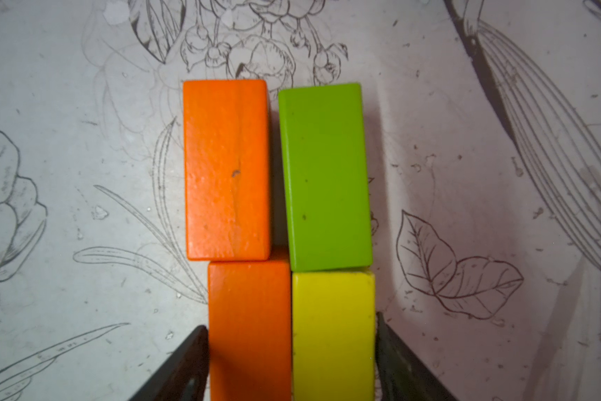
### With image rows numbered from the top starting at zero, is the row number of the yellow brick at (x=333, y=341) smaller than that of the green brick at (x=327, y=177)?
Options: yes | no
no

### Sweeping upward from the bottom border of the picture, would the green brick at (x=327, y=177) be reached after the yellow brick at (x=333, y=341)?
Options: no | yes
yes

